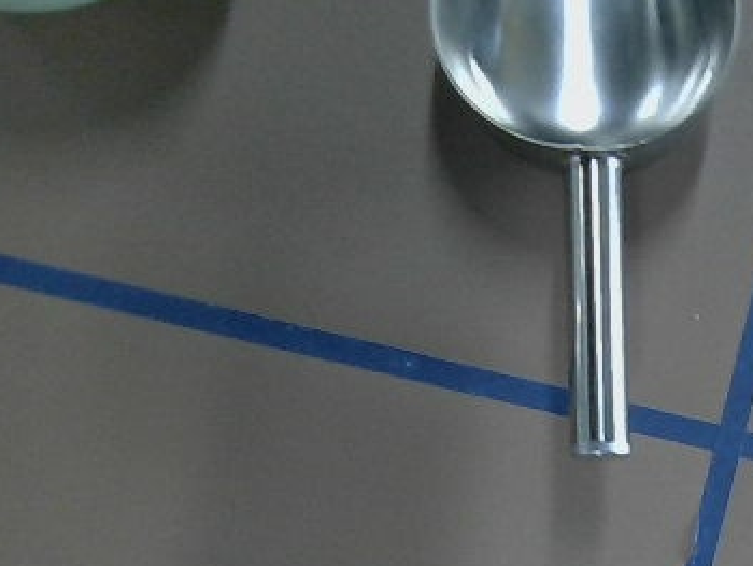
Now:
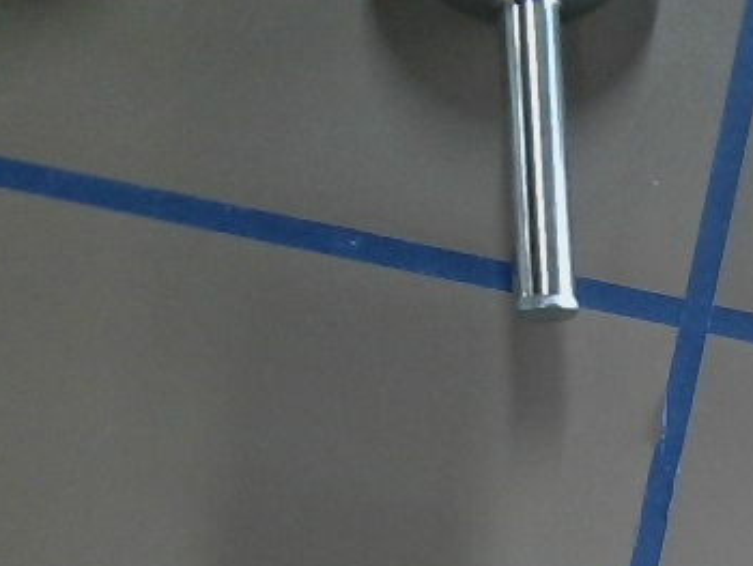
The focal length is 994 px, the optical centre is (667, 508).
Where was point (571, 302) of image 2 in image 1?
[624, 448]
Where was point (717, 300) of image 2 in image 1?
[750, 427]
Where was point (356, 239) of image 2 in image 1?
[412, 361]
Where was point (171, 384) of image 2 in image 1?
[231, 492]
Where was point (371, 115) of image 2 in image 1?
[430, 244]
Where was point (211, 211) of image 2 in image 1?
[275, 331]
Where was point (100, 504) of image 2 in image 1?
out of view
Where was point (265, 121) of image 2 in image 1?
[329, 247]
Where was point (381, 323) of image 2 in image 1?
[434, 441]
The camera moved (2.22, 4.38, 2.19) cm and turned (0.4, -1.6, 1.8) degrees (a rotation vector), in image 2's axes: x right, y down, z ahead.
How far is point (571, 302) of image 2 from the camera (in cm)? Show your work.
In image 1: (624, 448)
Lens distortion: small
Without the rotation = (624, 448) rotated by (-0.4, 1.6, -1.8) degrees = (650, 456)
Disparity in y = 456 - 302 = 154 px
Pixels from centre = 456 - 508 = -52 px
Depth = (focal length * move down - pixels from centre * move ahead) / disparity = (994 * 4.38 - (-52) * 2.19) / 154 = (4353.72 - (-113.88)) / 154 = 4467.6 / 154 = 29.0 cm
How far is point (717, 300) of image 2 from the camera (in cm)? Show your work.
In image 1: (750, 427)
Lens distortion: small
Without the rotation = (750, 427) rotated by (-0.4, 1.6, -1.8) degrees = (775, 431)
Disparity in y = 431 - 300 = 131 px
Pixels from centre = 431 - 508 = -77 px
Depth = (focal length * move down - pixels from centre * move ahead) / disparity = (994 * 4.38 - (-77) * 2.19) / 131 = (4353.72 - (-168.63)) / 131 = 4522.35 / 131 = 34.5 cm
